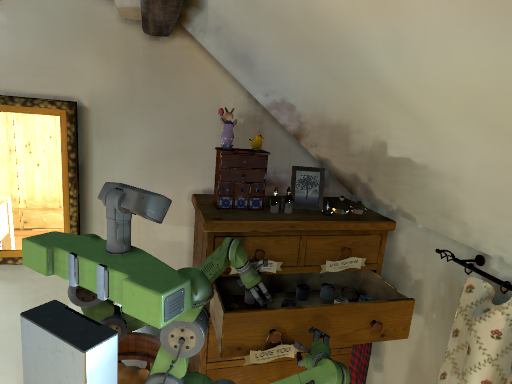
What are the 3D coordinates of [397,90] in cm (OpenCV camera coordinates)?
(30.0, -21.5, 75.1)

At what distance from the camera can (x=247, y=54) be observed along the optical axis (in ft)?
4.21

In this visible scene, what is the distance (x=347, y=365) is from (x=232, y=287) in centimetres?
70.0

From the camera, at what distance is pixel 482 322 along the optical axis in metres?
1.10

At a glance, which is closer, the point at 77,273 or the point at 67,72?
the point at 77,273

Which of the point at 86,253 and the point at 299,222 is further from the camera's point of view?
the point at 299,222

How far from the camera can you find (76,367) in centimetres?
76.7

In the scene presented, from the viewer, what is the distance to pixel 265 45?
108.2cm

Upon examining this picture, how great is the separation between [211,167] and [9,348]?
1.32 metres

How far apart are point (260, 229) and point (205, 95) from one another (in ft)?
2.38

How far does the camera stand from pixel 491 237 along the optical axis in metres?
1.06

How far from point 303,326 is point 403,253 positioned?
0.63m

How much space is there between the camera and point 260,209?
1574 millimetres

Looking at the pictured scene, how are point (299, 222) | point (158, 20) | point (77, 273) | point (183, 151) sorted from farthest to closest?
point (183, 151), point (299, 222), point (158, 20), point (77, 273)

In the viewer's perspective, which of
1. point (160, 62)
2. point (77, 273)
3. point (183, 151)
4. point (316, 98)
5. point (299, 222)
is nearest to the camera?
point (77, 273)

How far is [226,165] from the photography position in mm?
1488

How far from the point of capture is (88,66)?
5.079 ft

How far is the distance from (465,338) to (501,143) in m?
0.87

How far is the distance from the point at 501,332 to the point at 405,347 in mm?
588

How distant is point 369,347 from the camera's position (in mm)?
1583

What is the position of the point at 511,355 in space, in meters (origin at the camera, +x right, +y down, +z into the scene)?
(0.778, 0.498, 1.078)

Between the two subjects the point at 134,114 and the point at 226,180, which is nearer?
the point at 226,180

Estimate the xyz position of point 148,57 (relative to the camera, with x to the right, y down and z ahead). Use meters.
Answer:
(-0.487, -0.609, 1.603)
